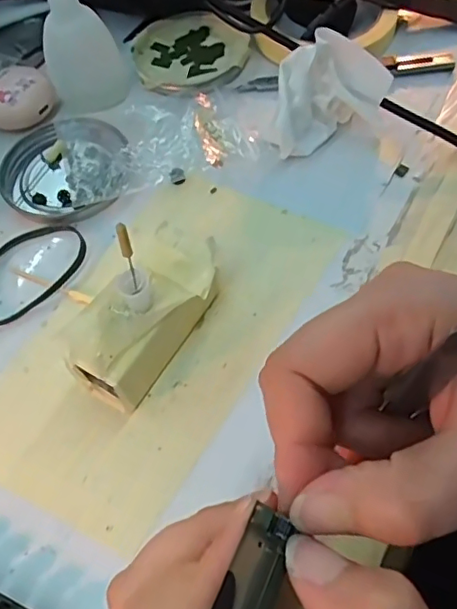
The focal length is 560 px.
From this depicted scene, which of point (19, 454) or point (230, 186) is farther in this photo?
point (230, 186)

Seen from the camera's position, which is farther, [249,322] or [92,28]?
[92,28]

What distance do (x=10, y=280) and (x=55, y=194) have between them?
6.1cm

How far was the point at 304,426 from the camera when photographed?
0.502ft

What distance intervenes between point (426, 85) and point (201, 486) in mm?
284

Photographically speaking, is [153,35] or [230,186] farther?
[153,35]

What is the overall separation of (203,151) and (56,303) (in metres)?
0.124

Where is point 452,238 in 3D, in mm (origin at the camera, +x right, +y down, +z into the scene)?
(116, -34, 291)

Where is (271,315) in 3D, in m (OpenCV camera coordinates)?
(0.022, 0.005, 0.283)

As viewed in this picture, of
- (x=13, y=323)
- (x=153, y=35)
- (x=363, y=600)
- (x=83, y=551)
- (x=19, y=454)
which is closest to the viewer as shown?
(x=363, y=600)

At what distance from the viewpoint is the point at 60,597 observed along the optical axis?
0.227 metres

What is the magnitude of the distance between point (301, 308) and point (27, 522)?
15.9cm

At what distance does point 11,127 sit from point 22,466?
0.221 metres

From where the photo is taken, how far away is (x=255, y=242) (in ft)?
1.006

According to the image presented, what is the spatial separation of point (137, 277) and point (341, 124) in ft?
0.575

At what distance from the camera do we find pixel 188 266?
261 millimetres

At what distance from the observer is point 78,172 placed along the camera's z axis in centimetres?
33.7

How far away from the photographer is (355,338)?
15.3 centimetres

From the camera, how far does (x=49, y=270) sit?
12.16 inches

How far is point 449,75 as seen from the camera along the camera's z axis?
0.361 metres

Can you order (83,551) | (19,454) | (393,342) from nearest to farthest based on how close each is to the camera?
1. (393,342)
2. (83,551)
3. (19,454)

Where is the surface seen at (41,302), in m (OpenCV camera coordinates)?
(-0.100, -0.001, 0.301)

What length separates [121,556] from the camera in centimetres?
23.0
